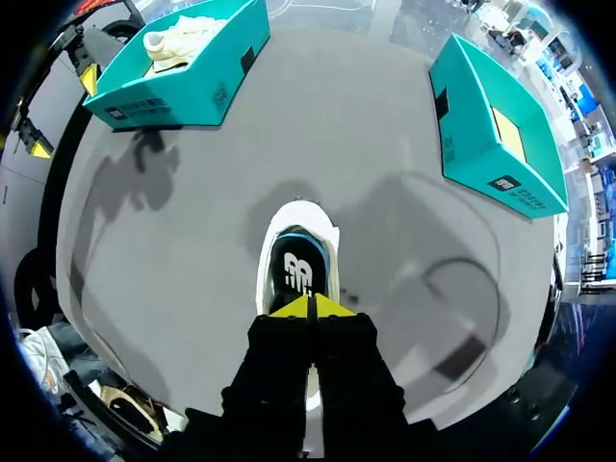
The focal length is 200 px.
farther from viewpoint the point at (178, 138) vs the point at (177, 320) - The point at (178, 138).
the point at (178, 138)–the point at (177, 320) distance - 32.0 cm.
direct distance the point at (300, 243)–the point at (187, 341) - 27.6 cm.
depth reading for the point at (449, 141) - 27.7 cm.
